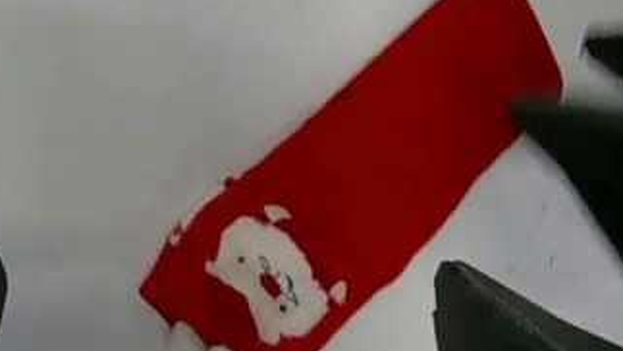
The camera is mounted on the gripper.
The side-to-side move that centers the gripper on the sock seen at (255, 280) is 0.9 centimeters right.
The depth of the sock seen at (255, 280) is 32.3 centimeters.
